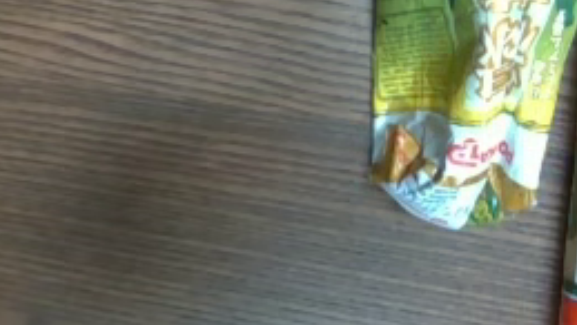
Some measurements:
depth from camera for the surface at x=14, y=303
Give it in centimetres. No need to be exact. Write numbers in words. -> Twenty-seven centimetres.
Estimate the true distance between the surface at x=81, y=110 and the surface at x=464, y=188. Give it in centimetres. No need to be exact. Write numbers in words. -> Fourteen centimetres.
Find the distance between the surface at x=477, y=61 and the camera. Give it in centimetres. No need to be exact. Write numbers in words. -> Twenty-one centimetres.
I'd like the distance from the camera to the surface at x=81, y=110. Give it in centimetres. No need to be exact. Write numbers in words. -> Twenty-six centimetres.
If you measured from the camera, how much farther would the surface at x=76, y=101 be than the surface at x=464, y=188, in centimetres? No need to be exact. Write numbers in words. -> Four centimetres.
Could you check if the surface at x=47, y=154 is closer to the camera than 10 centimetres? (yes/no) -> No.
How far from the camera would you say the surface at x=38, y=319 is, in centimetres? No need to be exact. Write numbers in words. -> Twenty-eight centimetres.
